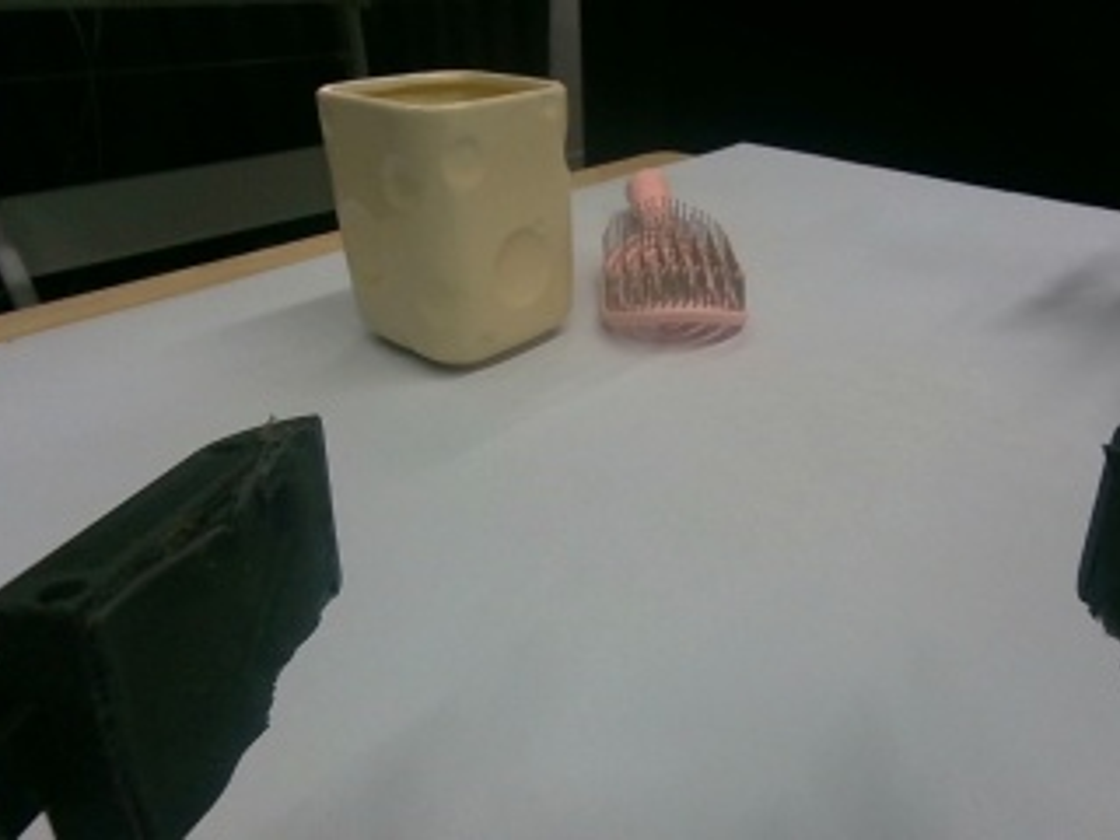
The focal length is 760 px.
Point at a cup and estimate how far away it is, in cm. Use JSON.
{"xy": [453, 211], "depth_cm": 29.2}
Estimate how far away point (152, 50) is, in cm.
142.9
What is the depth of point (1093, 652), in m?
0.204
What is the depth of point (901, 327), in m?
0.381
